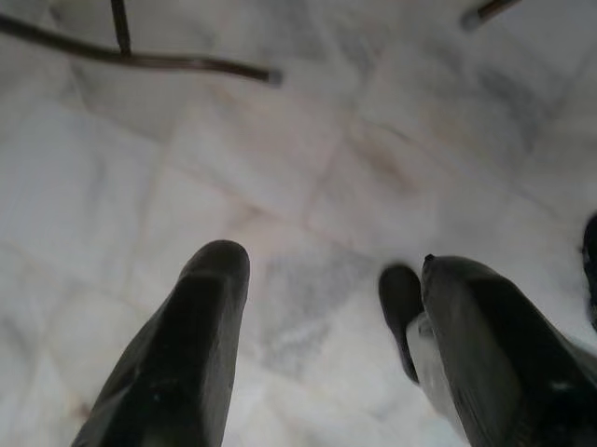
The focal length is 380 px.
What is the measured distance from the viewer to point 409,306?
55.6 cm

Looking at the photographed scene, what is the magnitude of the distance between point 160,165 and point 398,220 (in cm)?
41.7

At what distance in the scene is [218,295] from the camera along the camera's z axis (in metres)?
0.07

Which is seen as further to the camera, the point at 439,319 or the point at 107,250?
the point at 107,250

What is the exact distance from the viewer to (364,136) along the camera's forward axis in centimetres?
62.1

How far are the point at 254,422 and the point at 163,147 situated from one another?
0.50 m

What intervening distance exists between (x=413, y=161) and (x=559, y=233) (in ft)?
0.82

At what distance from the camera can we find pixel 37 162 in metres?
0.77

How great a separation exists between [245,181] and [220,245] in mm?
555

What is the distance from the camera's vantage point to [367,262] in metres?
0.63

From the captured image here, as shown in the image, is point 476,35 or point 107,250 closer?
point 476,35

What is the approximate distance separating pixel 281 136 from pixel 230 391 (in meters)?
0.58

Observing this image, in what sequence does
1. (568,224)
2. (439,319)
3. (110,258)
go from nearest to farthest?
1. (439,319)
2. (568,224)
3. (110,258)

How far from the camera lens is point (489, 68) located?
0.60m

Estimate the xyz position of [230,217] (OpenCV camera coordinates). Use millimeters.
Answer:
(-114, -10, 648)

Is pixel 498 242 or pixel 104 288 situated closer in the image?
pixel 498 242

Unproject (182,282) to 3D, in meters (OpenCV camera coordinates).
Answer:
(-0.023, 0.012, 0.077)

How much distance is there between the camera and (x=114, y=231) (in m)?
0.68

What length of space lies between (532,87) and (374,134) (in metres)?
0.25

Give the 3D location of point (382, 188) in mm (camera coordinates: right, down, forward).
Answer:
(137, -57, 619)

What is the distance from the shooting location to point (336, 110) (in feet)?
2.05

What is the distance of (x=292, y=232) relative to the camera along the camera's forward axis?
0.64m

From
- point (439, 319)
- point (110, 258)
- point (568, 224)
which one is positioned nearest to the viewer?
point (439, 319)
